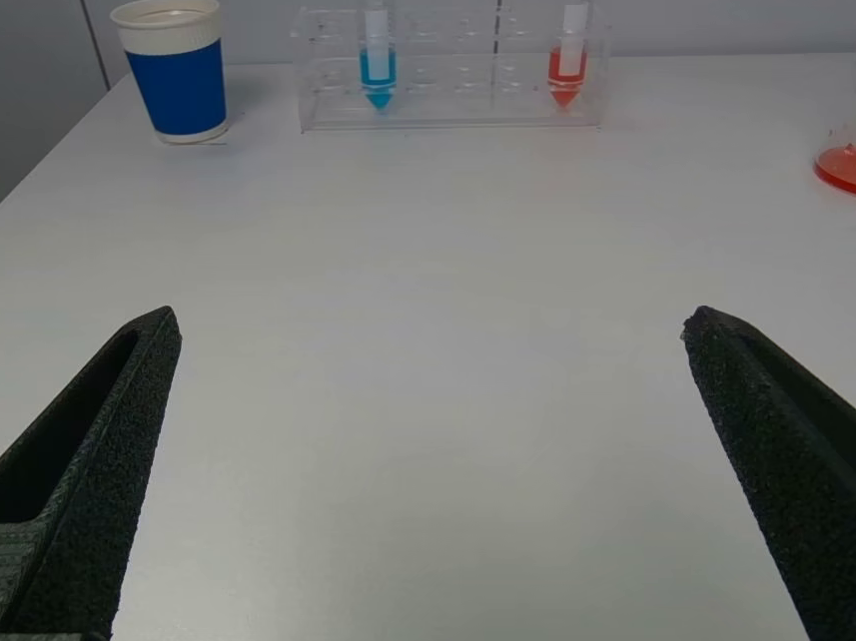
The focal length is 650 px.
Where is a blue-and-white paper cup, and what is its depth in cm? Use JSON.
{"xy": [169, 25], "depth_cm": 44.4}
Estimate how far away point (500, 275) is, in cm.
36.0
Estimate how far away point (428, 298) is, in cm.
34.6
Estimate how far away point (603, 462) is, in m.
0.26
